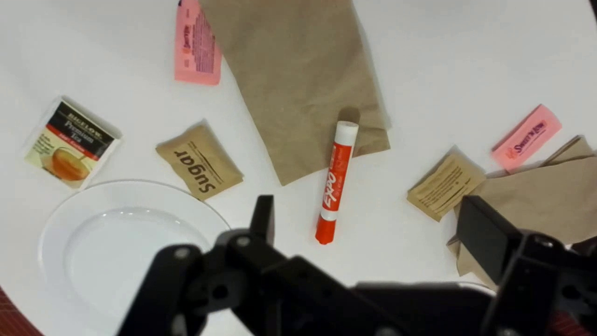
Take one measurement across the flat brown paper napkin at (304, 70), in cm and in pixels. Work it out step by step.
Physical size ≈ 10.9 cm
Edges: (241, 93), (367, 49)
Size in the image = √((367 - 241)² + (93 - 49)²) = 133 px
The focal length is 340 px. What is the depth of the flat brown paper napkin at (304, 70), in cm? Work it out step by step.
Distance = focal length · physical size / size in the image = 340 · 10.9 / 133 = 27.9 cm
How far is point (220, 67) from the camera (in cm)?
27.0
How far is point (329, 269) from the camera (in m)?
0.361
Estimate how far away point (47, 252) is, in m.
0.312
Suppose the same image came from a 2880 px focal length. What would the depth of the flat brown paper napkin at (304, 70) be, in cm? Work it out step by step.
Distance = focal length · physical size / size in the image = 2880 · 10.9 / 133 = 236.0 cm
